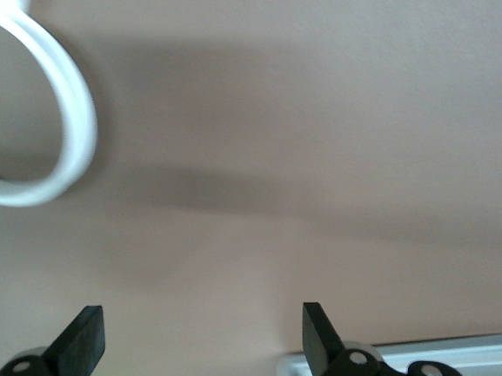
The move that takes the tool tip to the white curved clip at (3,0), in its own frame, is 139 mm to the left, 180 mm up and 76 mm forward.
